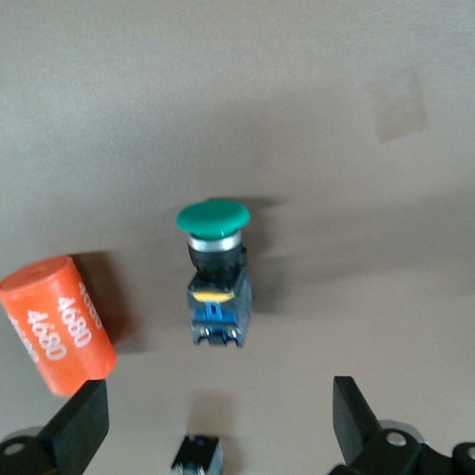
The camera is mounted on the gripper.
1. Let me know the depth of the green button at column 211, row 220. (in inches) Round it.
8 inches.
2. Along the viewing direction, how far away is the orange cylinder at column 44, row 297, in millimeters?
225 millimeters.
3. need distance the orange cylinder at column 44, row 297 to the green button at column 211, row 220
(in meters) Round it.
0.11 meters.
